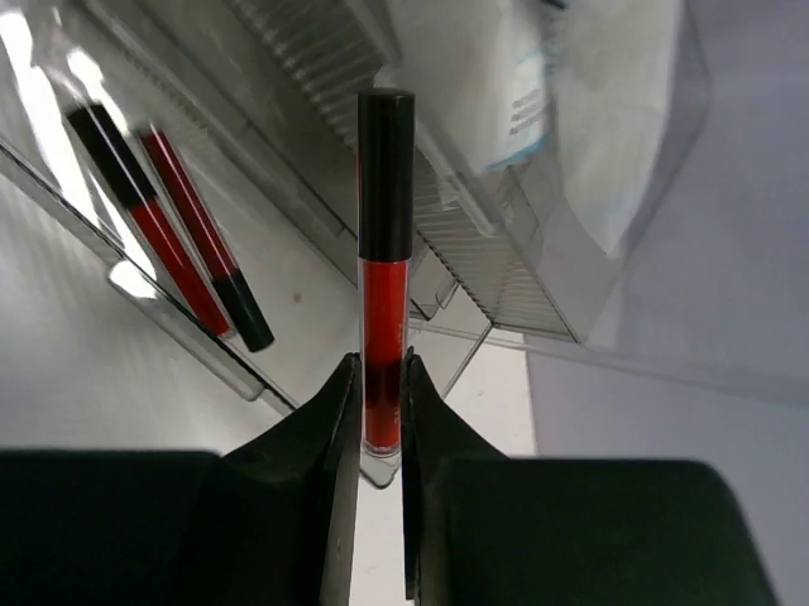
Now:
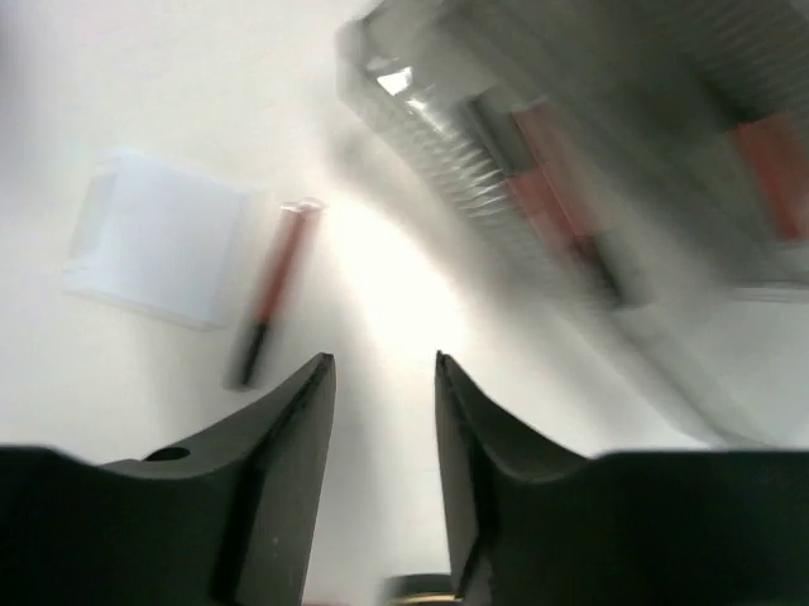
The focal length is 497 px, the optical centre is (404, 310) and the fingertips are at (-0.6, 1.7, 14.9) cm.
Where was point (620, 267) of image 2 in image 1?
[249, 310]
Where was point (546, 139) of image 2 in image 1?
[162, 168]
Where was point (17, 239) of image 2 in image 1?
out of view
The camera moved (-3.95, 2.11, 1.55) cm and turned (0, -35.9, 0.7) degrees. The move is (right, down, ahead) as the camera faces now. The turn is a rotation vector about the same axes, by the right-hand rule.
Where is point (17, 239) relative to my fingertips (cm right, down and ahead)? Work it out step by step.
Match in image 1: out of view, so can't triangulate
Estimated depth ≈ 24.9 cm
Right of the camera ≈ -19.7 cm
Down from the camera ≈ -3.6 cm
From the fingertips = (right, down, depth) - fingertips = (-19.7, -3.6, 24.9) - (-0.6, 1.7, 14.9) = (-19.1, -5.3, 10.0) cm
Between the fingers? no
